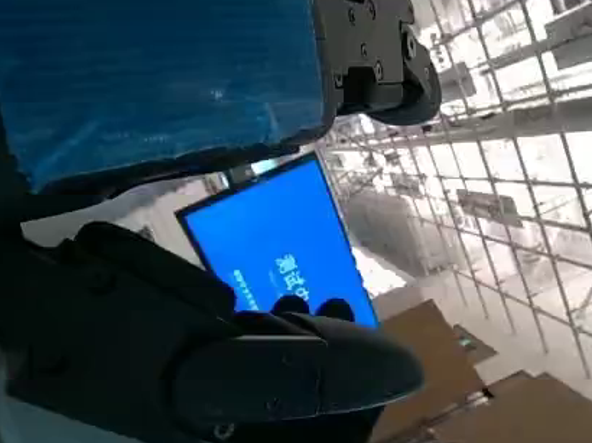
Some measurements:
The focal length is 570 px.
(1) Checking: how far is the spot at pixel (452, 273) from my camera right now? (Unit: metres) Digits only.
Solution: 5.88
(2) The spot at pixel (529, 339) and the spot at pixel (545, 396): which one is nearer to the camera?
Solution: spot at pixel (545, 396)
(3) I'm trying to tell which is farther from the camera, the spot at pixel (354, 293) or the spot at pixel (549, 407).
Solution: spot at pixel (549, 407)
(4) How much distance separates the camera from the spot at pixel (482, 326)? (Unit: metres) Digits only.
Solution: 5.29
(5) How far off is the spot at pixel (527, 300) from whoever took this picture? (Unit: metres) Digits only.
Solution: 4.73
